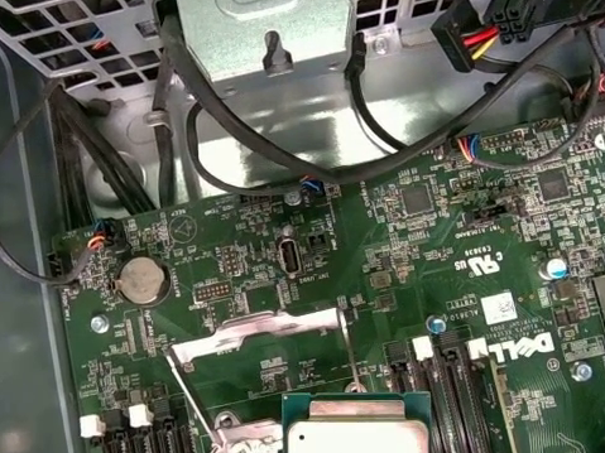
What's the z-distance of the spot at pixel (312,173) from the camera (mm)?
193 millimetres
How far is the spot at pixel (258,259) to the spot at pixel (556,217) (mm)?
129 millimetres
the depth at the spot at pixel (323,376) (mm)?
207 millimetres
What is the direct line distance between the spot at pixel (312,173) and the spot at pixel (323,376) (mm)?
85 millimetres
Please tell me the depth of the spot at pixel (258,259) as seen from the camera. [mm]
217 millimetres
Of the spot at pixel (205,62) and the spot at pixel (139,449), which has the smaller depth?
the spot at pixel (205,62)
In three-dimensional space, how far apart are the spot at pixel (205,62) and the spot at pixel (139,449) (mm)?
156 millimetres
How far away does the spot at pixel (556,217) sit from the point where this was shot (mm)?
211 millimetres
